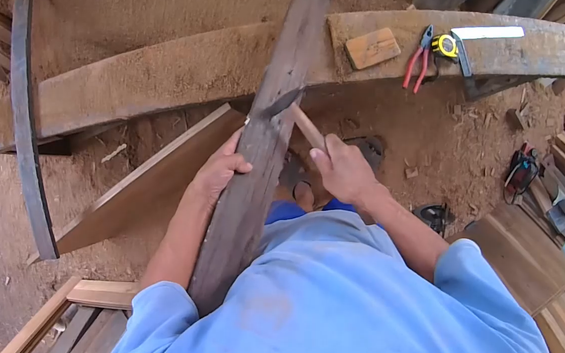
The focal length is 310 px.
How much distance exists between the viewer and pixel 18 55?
66.4 cm

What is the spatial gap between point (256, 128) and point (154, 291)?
12.48 inches

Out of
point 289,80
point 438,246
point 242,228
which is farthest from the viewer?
point 289,80

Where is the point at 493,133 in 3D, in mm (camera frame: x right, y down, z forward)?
(1077, -201, 1291)

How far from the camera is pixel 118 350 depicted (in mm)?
240

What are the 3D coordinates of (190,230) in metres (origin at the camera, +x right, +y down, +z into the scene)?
(-0.143, 0.086, 0.465)

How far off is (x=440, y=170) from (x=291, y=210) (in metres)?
0.856

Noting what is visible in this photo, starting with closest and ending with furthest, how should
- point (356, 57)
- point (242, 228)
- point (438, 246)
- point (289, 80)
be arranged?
point (438, 246) → point (242, 228) → point (289, 80) → point (356, 57)

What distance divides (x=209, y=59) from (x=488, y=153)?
138.3 cm

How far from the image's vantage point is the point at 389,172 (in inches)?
52.71

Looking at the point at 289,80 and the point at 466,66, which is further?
the point at 466,66

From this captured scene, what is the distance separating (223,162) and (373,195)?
0.243 meters

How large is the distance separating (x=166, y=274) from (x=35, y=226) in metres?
0.661

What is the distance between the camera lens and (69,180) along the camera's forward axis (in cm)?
143.3

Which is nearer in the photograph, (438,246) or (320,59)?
(438,246)

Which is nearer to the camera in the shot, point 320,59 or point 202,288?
point 202,288

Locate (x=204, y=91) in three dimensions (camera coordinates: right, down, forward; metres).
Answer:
(-0.183, -0.203, 0.702)

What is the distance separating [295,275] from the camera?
37.4 centimetres

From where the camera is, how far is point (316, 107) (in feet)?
4.356

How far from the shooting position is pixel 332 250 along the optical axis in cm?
41.2

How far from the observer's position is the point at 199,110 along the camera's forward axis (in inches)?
52.45

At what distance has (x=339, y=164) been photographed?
1.618 feet

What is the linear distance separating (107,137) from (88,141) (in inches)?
4.49
